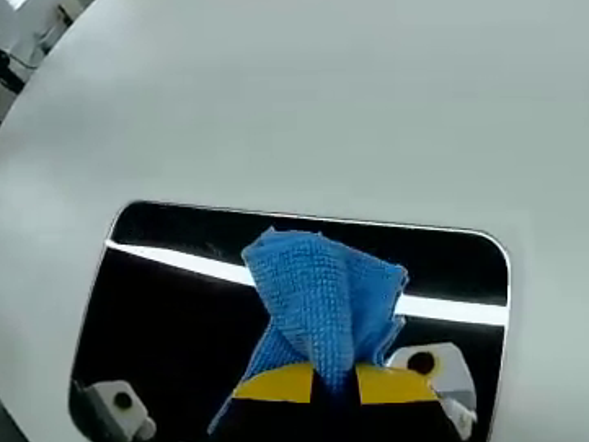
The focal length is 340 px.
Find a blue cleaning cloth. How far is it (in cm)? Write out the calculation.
Location: (327, 292)
Opposite edges: (316, 371), (327, 241)
Span in pixels = √((327 - 316)² + (371 - 241)²) = 130 px
Actual span ≈ 4.2 cm
Depth = focal length · actual span / span in pixels = 340 · 4.2 / 130 = 11.0 cm
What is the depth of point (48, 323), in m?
0.20
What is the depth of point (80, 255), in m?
0.21
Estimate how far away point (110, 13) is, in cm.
47.7
